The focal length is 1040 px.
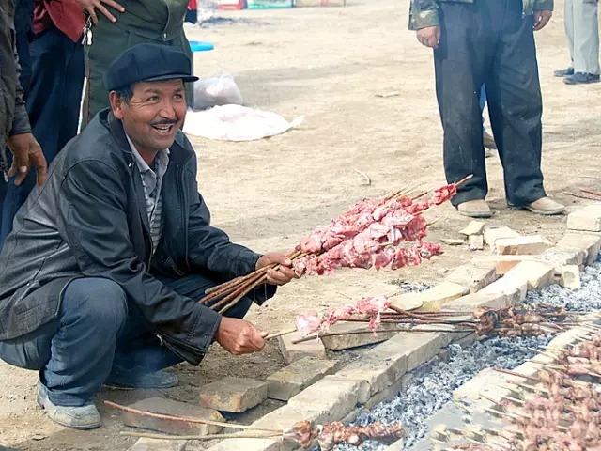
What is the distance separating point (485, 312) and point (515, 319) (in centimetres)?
13

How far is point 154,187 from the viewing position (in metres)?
4.27

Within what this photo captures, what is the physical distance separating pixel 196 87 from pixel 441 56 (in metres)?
4.20

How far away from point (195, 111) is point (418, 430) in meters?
7.14

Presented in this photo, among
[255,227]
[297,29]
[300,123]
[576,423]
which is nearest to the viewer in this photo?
[576,423]

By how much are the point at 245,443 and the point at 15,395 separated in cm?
137

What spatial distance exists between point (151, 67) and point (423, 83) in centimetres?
862

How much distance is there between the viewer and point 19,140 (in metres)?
4.00

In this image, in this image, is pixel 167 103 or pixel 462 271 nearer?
pixel 167 103

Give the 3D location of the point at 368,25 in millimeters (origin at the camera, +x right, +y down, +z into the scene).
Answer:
(1205, -3531, 18344)

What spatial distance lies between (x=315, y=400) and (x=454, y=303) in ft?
3.98

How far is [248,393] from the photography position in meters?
4.01

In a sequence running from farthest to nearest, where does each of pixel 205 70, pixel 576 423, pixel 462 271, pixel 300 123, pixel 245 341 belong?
1. pixel 205 70
2. pixel 300 123
3. pixel 462 271
4. pixel 245 341
5. pixel 576 423

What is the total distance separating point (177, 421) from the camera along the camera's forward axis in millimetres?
3842

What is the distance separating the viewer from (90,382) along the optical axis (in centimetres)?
404

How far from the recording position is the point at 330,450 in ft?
11.6

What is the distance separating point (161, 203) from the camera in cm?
429

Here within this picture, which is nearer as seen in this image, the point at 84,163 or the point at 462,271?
the point at 84,163

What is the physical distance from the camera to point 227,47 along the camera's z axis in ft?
51.7

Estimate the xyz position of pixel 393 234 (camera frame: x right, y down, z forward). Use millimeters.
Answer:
(333, 32, 3697)

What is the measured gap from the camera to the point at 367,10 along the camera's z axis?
20609 mm

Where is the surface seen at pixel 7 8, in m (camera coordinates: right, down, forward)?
(-1.09, -0.81, 3.86)
